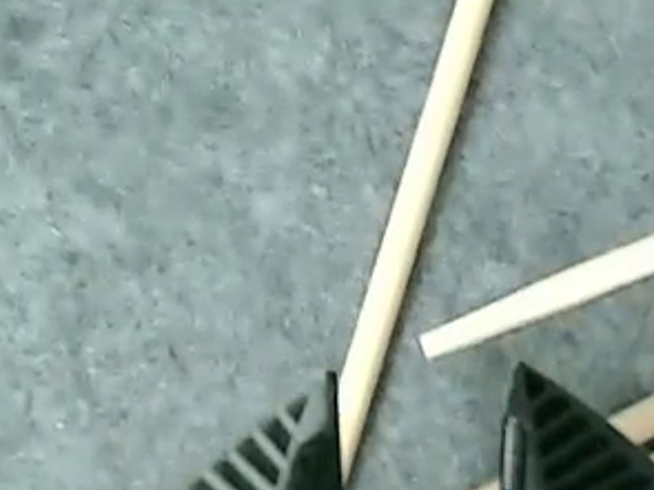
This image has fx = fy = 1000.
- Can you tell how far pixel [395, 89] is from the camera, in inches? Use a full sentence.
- Pixel [395, 89] sits 6.7 inches from the camera.
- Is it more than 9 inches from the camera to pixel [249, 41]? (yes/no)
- no
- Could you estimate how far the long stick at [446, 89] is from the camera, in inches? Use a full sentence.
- As far as I can tell, the long stick at [446, 89] is 6.4 inches from the camera.
